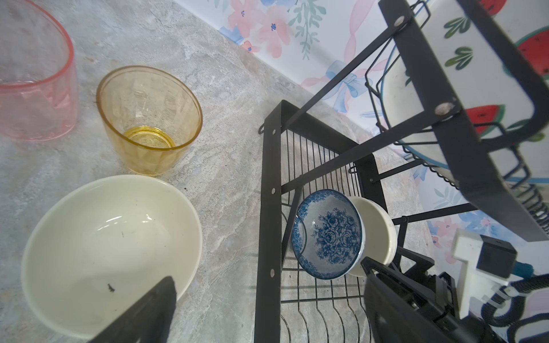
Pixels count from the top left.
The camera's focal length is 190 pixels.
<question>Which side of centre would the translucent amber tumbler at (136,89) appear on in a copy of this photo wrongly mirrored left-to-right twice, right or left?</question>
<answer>left</answer>
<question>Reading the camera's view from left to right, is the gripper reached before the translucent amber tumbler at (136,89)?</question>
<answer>no</answer>
